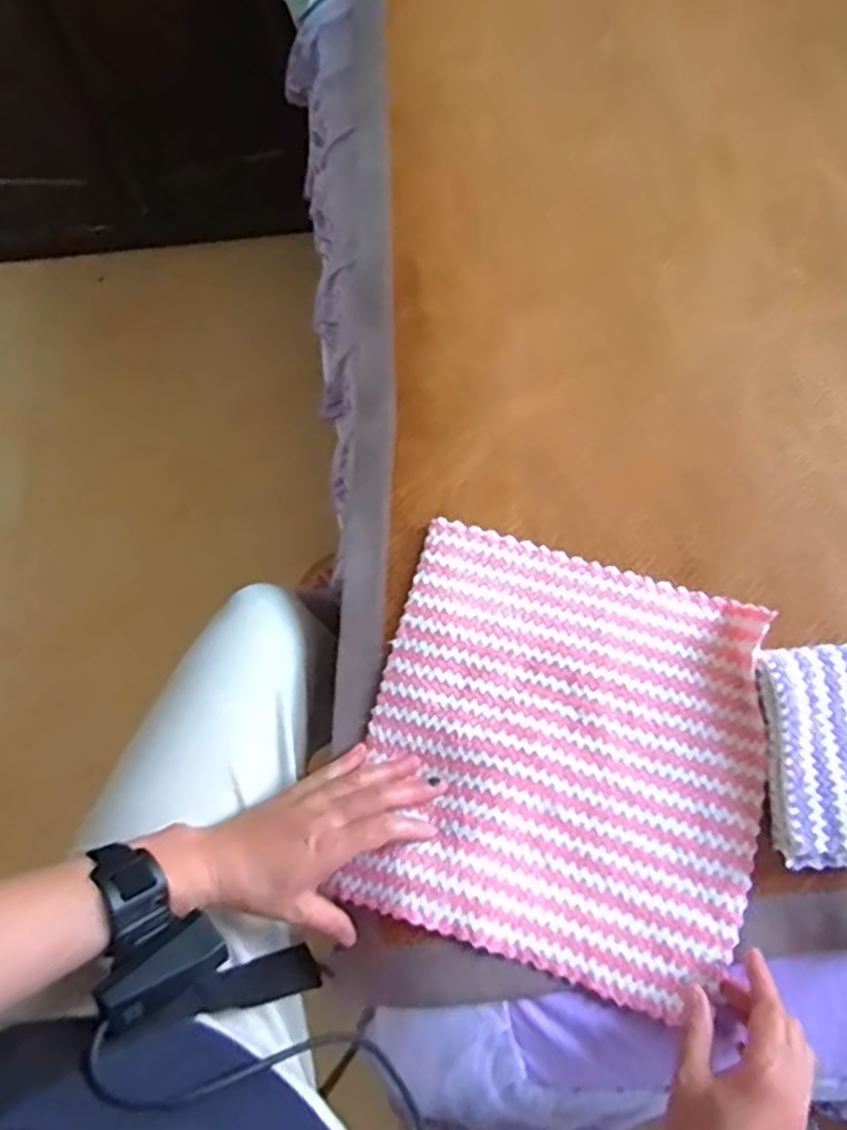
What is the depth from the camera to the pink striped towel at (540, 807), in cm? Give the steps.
Edges: (627, 572), (516, 962)
Actual size across the view ≈ 30.2 cm
Apparent size = sqrt((627 - 516)^2 + (962 - 572)^2) = 405 px
Focal length ≈ 760 px
Depth = focal length * actual size / apparent size = 760 * 30.2 / 405 = 56.7 cm
